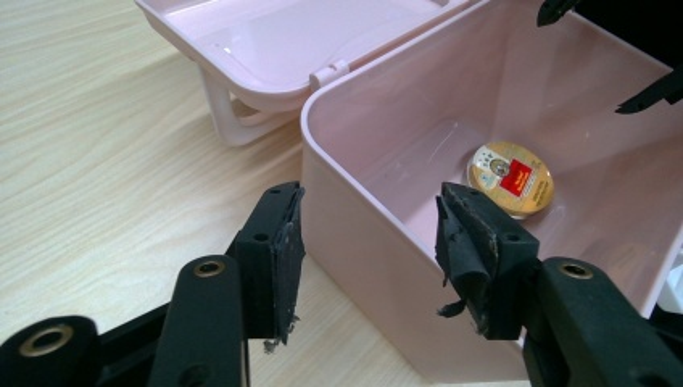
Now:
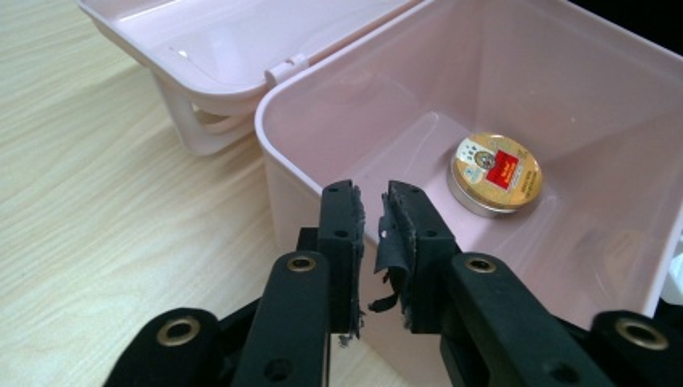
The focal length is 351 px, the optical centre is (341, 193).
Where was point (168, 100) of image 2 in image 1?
[210, 93]
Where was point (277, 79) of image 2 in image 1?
[321, 83]
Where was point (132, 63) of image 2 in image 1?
[169, 54]
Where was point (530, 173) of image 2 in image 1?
[542, 183]
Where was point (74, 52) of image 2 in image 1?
[115, 39]
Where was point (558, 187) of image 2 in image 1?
[567, 198]
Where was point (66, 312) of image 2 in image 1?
[105, 282]
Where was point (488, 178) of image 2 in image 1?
[502, 185]
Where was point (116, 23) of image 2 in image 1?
[166, 16]
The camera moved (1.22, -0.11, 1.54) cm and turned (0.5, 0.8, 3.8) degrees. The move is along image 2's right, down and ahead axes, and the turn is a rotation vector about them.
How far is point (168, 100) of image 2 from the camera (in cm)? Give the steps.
Same point in image 1: (210, 93)
Lens distortion: small
With the camera's turn undone = (210, 93) rotated by (-0.5, -0.8, -3.8) degrees = (198, 105)
Disparity in x = 198 - 168 = 30 px
Pixels from centre = 198 - 341 = -143 px
Depth = (focal length * move right - pixels from centre * move ahead) / disparity = (351 * 1.22 - (-143) * 1.54) / 30 = (428.22 - (-220.22)) / 30 = 648.44 / 30 = 21.6 cm
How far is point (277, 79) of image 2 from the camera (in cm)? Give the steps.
Same point in image 1: (321, 83)
Lens distortion: small
With the camera's turn undone = (321, 83) rotated by (-0.5, -0.8, -3.8) degrees = (309, 88)
Disparity in x = 309 - 277 = 32 px
Pixels from centre = 309 - 341 = -32 px
Depth = (focal length * move right - pixels from centre * move ahead) / disparity = (351 * 1.22 - (-32) * 1.54) / 32 = (428.22 - (-49.28)) / 32 = 477.5 / 32 = 14.9 cm
